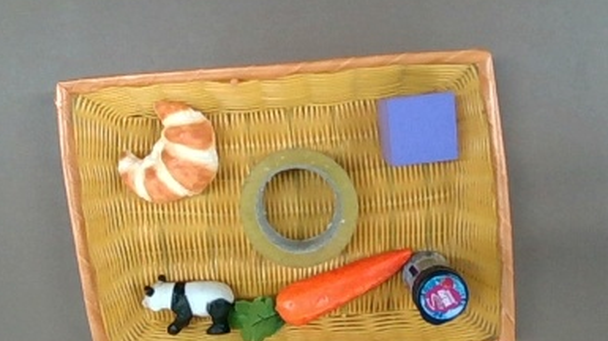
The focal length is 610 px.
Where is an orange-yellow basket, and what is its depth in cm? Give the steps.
Position in the image: (460, 220)
Endpoints: (73, 233), (508, 200)
Span in the image = sqrt((508 - 73)^2 + (233 - 200)^2) = 436 px
Actual span: about 39.7 cm
Distance = focal length * actual span / span in the image = 610 * 39.7 / 436 = 55.5 cm
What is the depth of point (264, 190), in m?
0.618
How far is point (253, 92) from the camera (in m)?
0.576
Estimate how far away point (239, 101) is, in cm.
59.0
